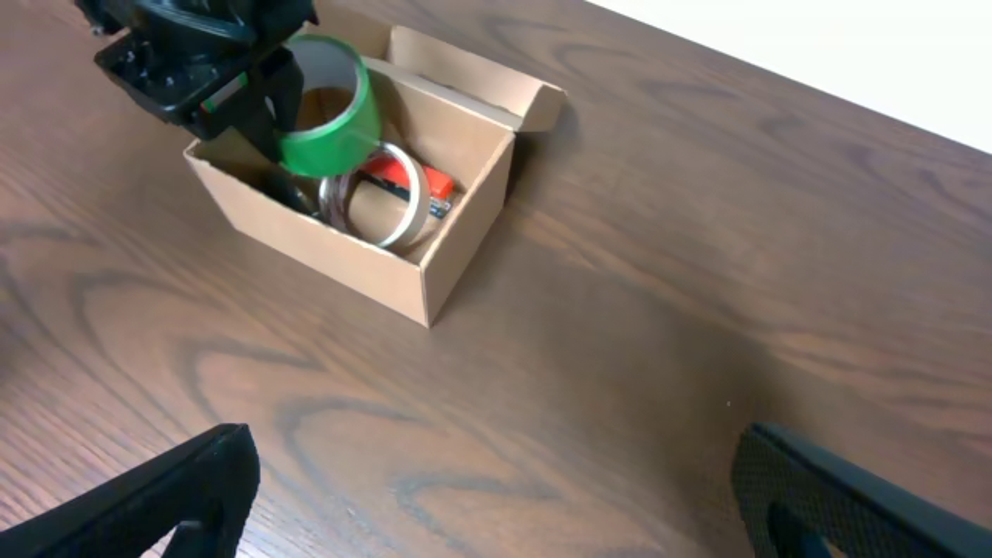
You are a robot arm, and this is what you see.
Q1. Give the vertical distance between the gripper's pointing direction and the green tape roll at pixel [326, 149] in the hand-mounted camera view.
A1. 0.9 centimetres up.

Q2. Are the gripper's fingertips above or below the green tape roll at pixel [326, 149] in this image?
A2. Below.

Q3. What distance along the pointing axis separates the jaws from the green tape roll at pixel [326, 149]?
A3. 26.7 centimetres.

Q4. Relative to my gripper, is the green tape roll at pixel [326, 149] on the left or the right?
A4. Left.

